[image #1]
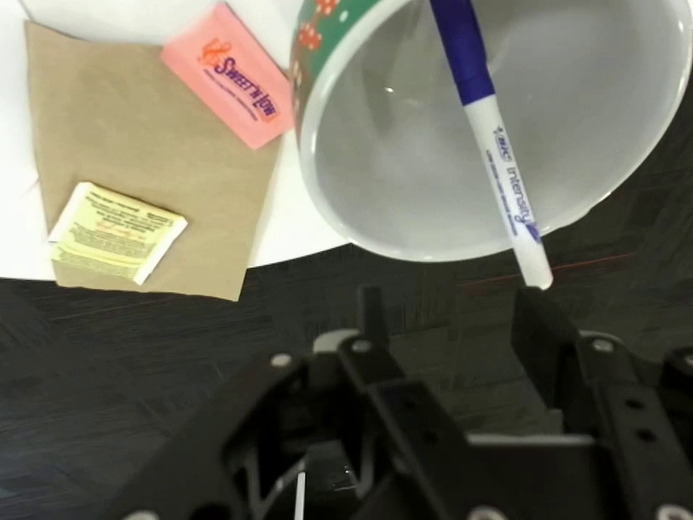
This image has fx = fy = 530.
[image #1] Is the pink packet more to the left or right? Left.
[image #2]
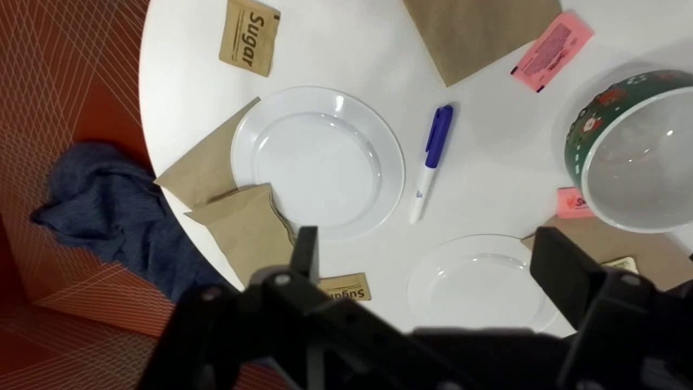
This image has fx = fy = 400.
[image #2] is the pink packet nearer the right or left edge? Right.
